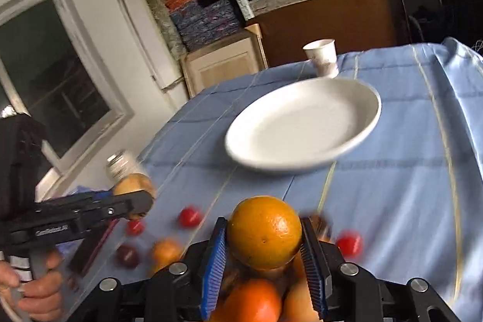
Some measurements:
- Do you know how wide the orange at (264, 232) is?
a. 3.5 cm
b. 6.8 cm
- a.
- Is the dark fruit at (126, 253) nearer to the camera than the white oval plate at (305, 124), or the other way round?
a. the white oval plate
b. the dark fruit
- b.
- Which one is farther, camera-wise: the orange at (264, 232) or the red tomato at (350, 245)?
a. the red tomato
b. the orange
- a.
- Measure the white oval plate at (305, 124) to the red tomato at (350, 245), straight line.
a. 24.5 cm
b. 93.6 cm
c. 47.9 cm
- a.
